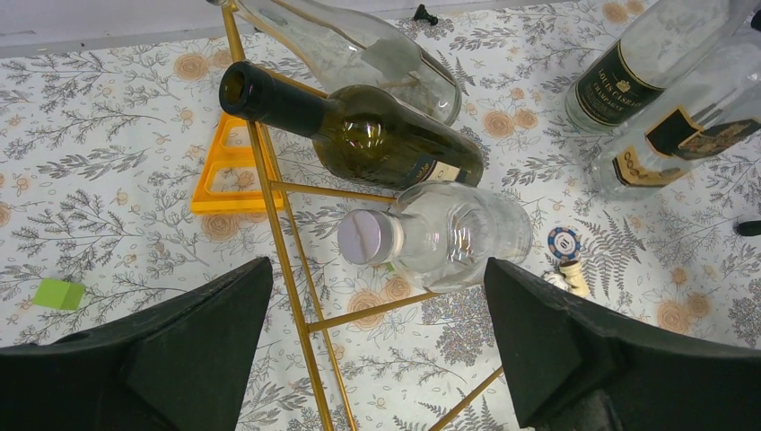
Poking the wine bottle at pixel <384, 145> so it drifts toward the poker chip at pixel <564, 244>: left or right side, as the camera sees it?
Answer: Left
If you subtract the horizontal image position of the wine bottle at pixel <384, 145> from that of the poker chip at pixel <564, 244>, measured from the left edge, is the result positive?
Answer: Yes
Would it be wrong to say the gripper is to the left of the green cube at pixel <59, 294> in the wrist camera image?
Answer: Yes
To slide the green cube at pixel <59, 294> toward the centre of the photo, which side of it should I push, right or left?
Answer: Left
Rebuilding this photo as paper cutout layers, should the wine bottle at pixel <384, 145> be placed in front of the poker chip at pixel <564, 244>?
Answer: Yes
